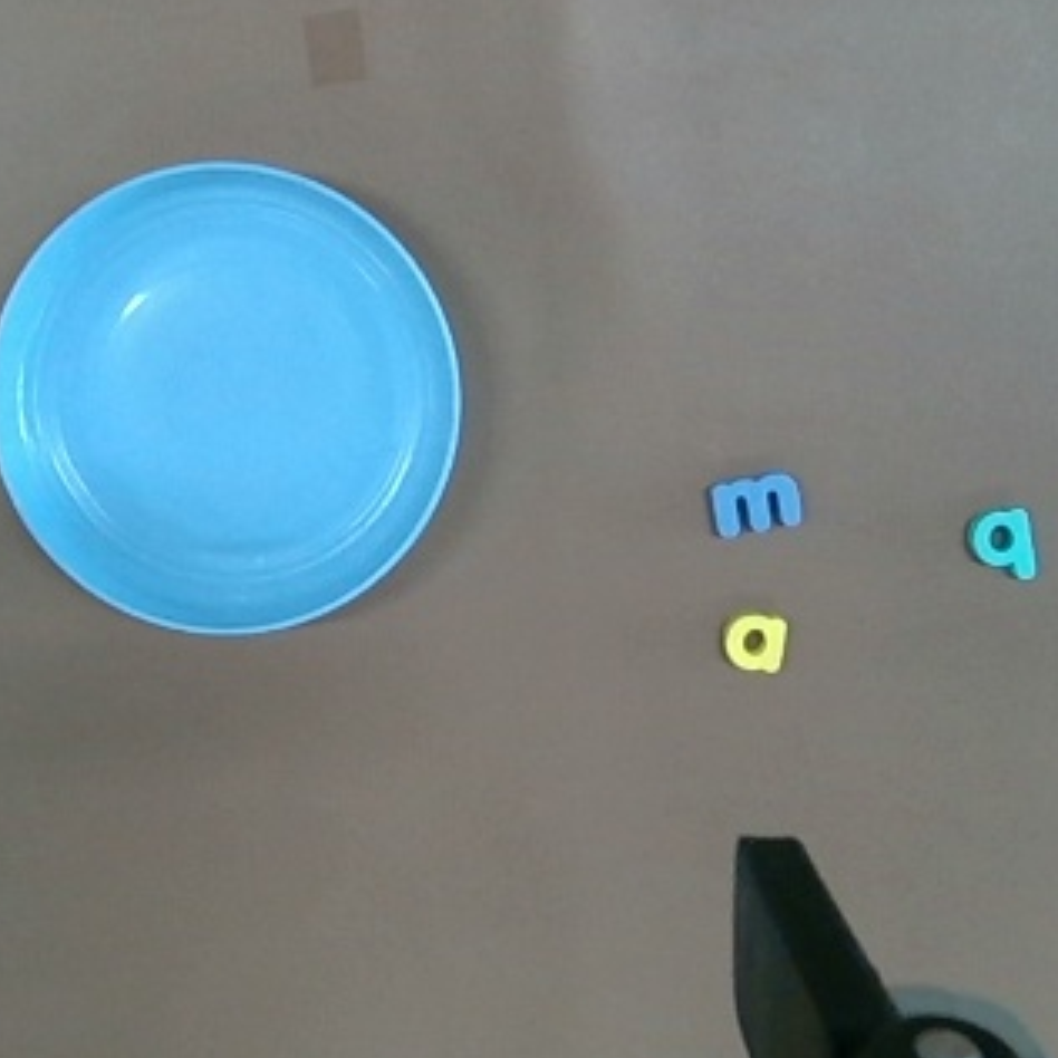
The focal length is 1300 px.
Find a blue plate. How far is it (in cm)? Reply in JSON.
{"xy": [222, 359], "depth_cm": 55.9}
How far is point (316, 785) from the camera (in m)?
0.580
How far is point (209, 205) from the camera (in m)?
0.547
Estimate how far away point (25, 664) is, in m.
0.578
